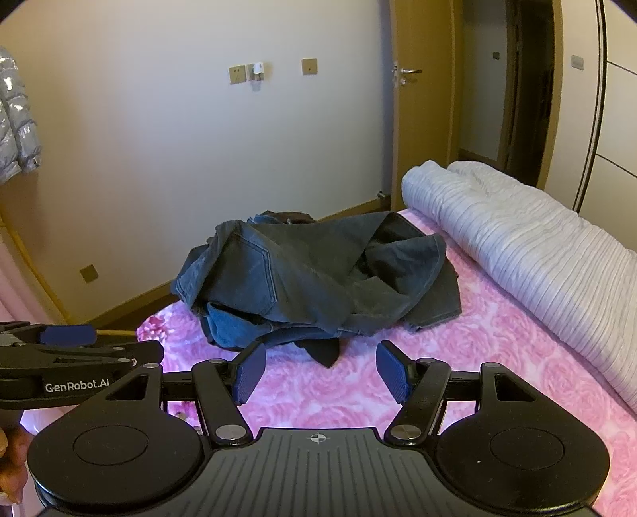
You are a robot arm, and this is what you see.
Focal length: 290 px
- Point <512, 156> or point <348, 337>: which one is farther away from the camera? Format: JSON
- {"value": "point <512, 156>"}
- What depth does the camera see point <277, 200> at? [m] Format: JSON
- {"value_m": 1.667}
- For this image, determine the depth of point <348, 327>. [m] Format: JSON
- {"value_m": 0.498}
